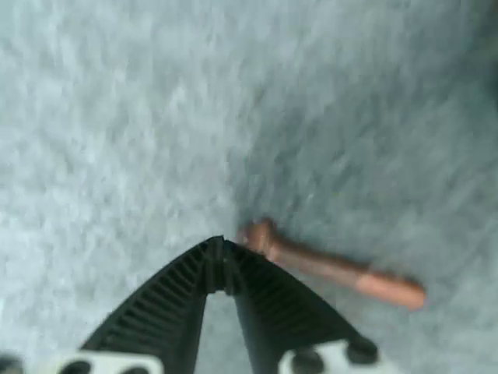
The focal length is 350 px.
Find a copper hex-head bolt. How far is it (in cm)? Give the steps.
Location: (261, 238)
Edges: (242, 228), (421, 306)
Span in pixels = √((421 − 242)² + (306 − 228)²) = 195 px
True span ≈ 7.3 cm
Depth = focal length × true span ÷ span in pixels = 350 × 7.3 ÷ 195 = 13.1 cm
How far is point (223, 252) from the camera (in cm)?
12.1
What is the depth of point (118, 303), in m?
0.159
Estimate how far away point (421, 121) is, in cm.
10.2
